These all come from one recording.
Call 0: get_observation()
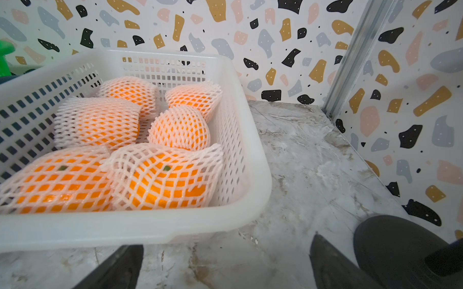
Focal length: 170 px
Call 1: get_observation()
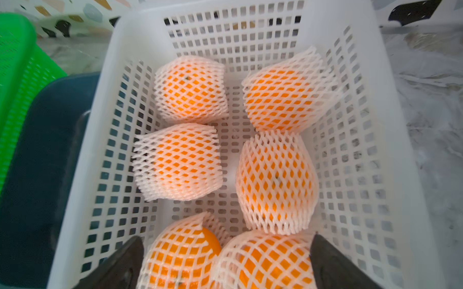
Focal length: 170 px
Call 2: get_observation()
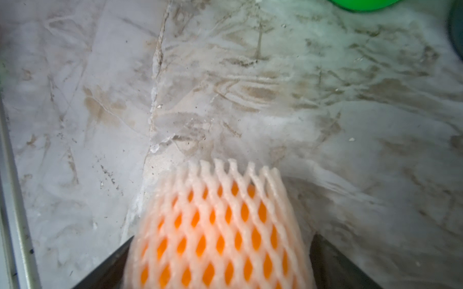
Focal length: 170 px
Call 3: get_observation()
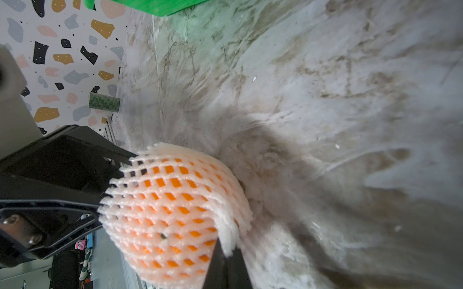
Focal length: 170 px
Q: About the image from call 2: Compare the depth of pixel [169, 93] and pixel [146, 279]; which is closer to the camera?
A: Pixel [146, 279].
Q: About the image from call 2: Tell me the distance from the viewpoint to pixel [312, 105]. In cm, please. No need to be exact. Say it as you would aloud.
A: Thirteen centimetres.
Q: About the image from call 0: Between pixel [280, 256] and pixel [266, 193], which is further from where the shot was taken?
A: Pixel [280, 256].
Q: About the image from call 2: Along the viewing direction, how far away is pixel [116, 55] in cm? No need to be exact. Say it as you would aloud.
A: Seventeen centimetres.
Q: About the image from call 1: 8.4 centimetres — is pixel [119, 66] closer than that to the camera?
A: No.
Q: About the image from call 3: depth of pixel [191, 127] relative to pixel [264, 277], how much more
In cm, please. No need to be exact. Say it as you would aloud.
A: Eight centimetres.
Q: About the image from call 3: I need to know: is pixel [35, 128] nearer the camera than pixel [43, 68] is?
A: Yes.
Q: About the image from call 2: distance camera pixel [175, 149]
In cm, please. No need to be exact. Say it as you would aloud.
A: Fourteen centimetres.
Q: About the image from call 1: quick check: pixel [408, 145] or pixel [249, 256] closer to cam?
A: Pixel [408, 145].
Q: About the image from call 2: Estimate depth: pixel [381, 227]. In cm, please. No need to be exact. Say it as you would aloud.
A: Eleven centimetres.
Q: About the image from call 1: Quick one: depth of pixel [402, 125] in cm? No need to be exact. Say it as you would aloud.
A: Thirteen centimetres.
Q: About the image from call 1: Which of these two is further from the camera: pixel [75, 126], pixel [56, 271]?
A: Pixel [75, 126].
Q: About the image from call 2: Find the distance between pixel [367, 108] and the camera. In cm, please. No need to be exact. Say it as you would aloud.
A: Thirteen centimetres.
